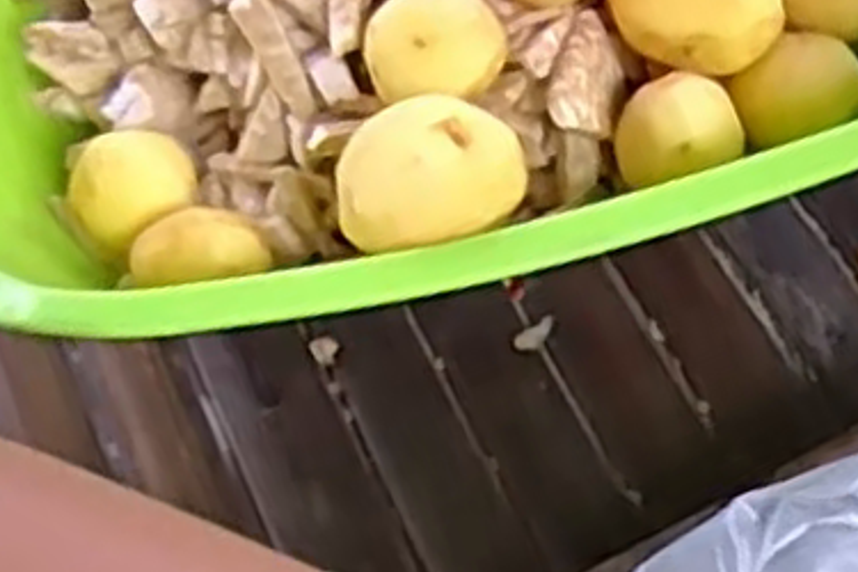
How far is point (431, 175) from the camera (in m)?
0.322
